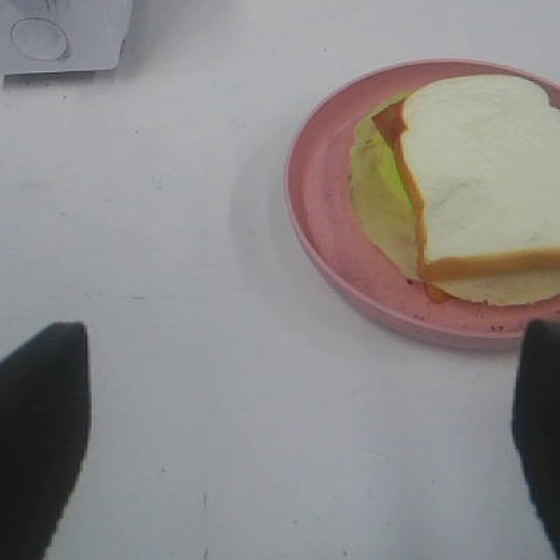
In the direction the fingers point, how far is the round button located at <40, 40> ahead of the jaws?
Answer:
about 397 mm
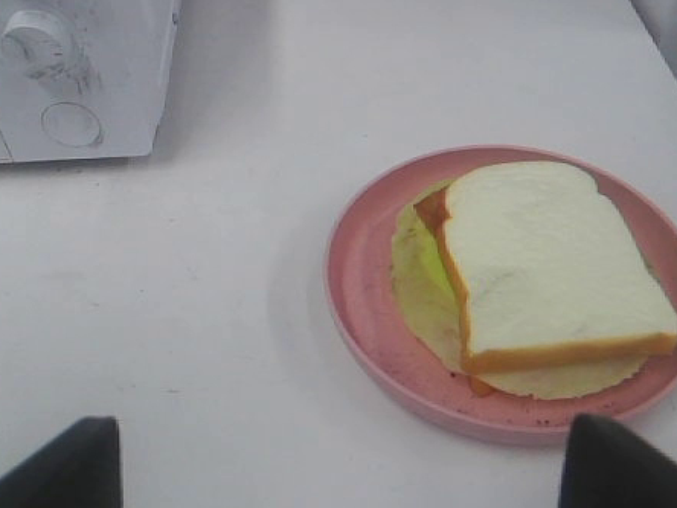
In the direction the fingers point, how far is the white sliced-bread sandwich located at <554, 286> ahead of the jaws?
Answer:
about 267 mm
